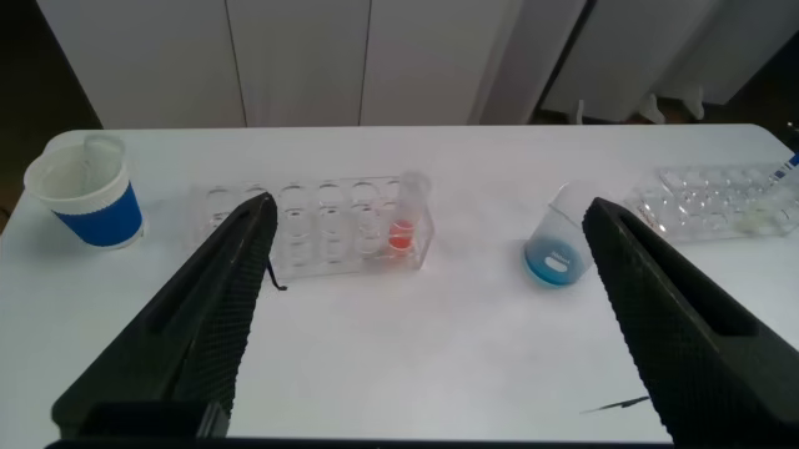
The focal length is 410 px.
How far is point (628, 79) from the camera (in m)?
1.692
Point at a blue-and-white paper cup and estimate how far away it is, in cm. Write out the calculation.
Pixel: (76, 176)
Edge pixels: (69, 147), (96, 246)
Span in the image = √((96 − 69)² + (246 − 147)²) = 103 px
Actual span ≈ 9.9 cm
Depth = focal length × actual span ÷ span in the image = 410 × 9.9 ÷ 103 = 39.4 cm
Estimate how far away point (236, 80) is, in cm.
124.2
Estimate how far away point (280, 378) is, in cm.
36.8
